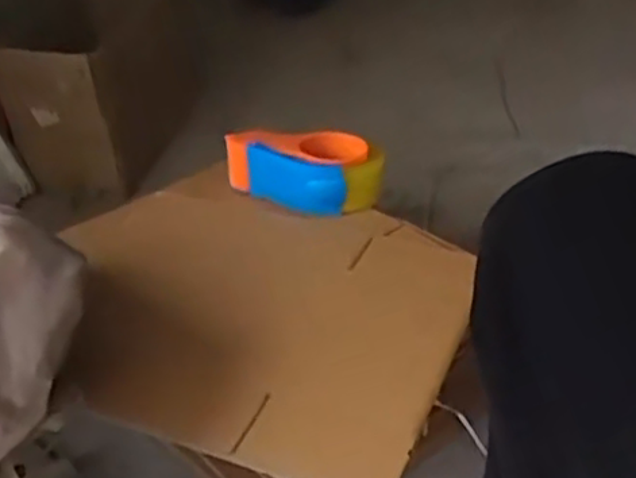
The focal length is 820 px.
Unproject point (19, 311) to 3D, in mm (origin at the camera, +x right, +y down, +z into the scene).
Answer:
(-196, 48, 543)

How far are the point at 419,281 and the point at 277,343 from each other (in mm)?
146

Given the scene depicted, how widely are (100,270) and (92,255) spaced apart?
0.049 metres

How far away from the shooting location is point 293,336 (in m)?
0.720

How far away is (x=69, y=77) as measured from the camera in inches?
46.49

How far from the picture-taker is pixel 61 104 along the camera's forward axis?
48.30 inches

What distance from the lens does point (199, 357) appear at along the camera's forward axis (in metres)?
0.696

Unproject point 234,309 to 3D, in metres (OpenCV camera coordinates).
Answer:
(-0.076, 0.065, 0.749)

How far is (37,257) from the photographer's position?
0.581m

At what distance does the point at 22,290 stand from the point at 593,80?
4.909 ft

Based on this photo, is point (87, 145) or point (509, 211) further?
point (87, 145)

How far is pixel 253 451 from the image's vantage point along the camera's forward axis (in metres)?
0.617

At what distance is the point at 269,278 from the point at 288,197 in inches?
4.70

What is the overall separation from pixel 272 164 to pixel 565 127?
1029mm

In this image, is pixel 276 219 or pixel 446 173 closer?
pixel 276 219

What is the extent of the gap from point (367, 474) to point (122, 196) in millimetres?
877

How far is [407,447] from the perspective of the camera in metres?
0.610

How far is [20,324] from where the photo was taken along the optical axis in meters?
0.538

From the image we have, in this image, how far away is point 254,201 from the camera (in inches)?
34.85

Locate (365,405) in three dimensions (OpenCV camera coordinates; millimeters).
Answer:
(37, 132, 642)

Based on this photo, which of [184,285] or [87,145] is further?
[87,145]

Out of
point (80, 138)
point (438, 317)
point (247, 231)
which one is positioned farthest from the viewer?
point (80, 138)

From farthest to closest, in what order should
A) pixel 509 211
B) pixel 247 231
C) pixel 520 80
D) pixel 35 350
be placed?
pixel 520 80 > pixel 247 231 > pixel 35 350 > pixel 509 211
